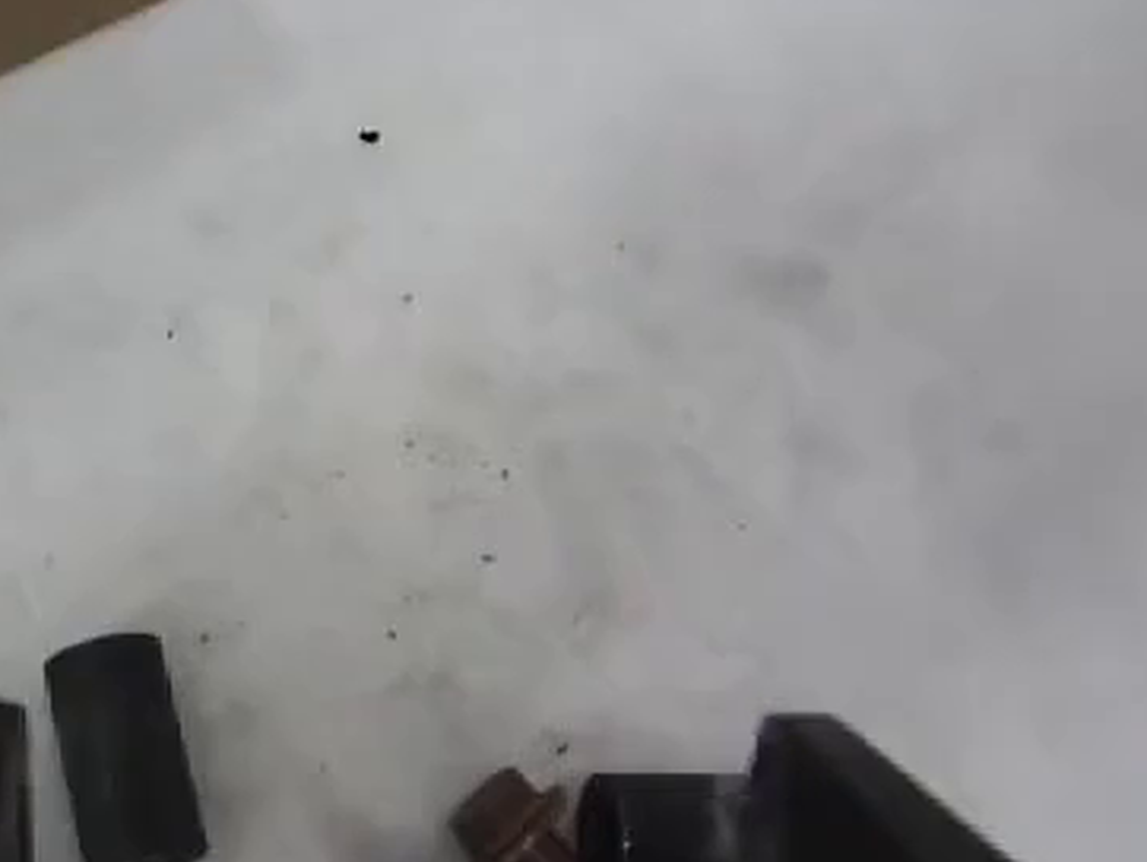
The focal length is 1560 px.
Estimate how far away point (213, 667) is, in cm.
24.8
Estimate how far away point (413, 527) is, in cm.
26.8
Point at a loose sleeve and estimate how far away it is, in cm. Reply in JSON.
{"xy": [125, 759], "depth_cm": 22.4}
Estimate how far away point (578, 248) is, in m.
0.306
